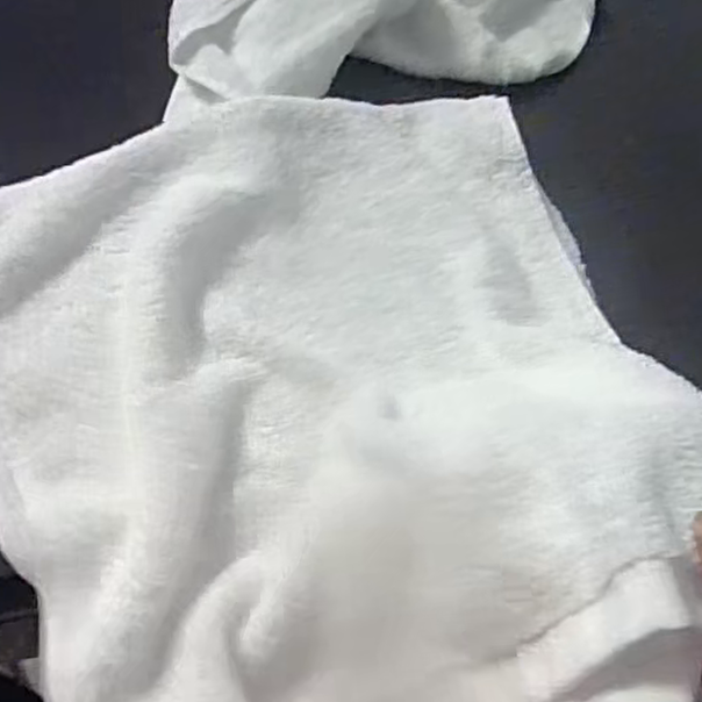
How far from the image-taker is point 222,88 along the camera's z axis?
0.451m

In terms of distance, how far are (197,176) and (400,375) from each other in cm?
14.4

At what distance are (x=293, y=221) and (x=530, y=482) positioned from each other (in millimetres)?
193

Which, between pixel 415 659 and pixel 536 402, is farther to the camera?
pixel 536 402

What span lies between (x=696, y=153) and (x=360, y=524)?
0.492 metres

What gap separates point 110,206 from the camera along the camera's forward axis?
1.339ft

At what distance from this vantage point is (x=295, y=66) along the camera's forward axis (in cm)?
45.0

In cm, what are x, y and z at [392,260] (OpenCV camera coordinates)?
(2.0, -4.4, 40.4)

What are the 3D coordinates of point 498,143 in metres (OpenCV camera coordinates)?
(0.077, -0.110, 0.440)

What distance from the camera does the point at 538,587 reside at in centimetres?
27.1

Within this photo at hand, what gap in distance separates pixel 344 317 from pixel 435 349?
45mm

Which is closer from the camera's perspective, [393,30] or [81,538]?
[81,538]

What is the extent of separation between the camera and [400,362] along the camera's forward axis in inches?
14.83

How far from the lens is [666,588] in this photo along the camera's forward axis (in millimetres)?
239

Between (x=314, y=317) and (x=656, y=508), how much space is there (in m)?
0.184

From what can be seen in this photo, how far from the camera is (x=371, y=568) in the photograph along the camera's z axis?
0.994ft

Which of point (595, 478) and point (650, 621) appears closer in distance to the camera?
point (650, 621)

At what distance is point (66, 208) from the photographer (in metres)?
0.398

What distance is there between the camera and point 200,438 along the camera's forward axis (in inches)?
13.38

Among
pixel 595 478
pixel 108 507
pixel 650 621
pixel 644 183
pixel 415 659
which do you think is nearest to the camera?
pixel 650 621

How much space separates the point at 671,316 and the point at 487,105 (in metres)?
0.288

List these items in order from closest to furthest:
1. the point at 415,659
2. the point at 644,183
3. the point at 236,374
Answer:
the point at 415,659
the point at 236,374
the point at 644,183

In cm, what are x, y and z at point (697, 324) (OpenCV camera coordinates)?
(26.6, -2.0, 64.9)
